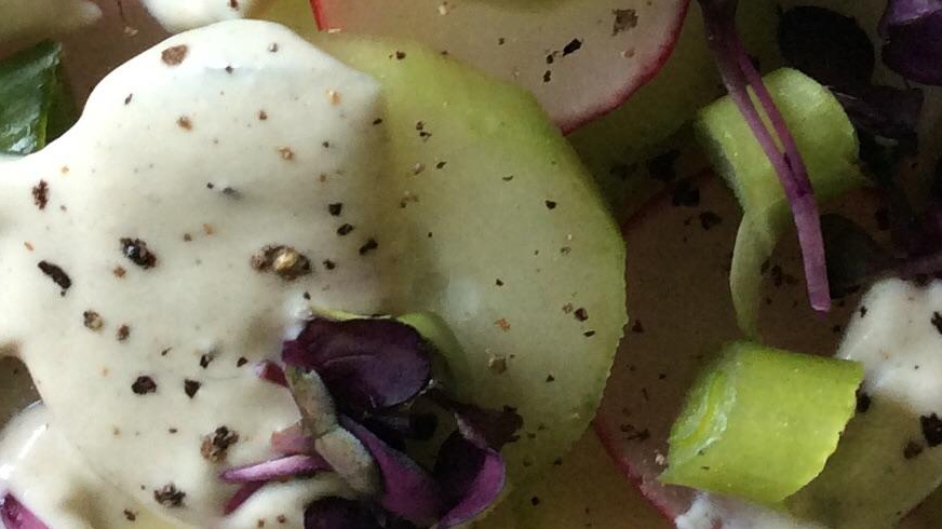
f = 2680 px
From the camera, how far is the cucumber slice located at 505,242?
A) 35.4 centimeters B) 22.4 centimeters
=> B) 22.4 centimeters
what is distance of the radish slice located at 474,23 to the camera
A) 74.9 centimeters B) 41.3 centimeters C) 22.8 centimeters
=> C) 22.8 centimeters
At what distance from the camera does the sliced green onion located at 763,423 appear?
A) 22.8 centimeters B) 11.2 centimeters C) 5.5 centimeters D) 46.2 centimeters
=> A) 22.8 centimeters
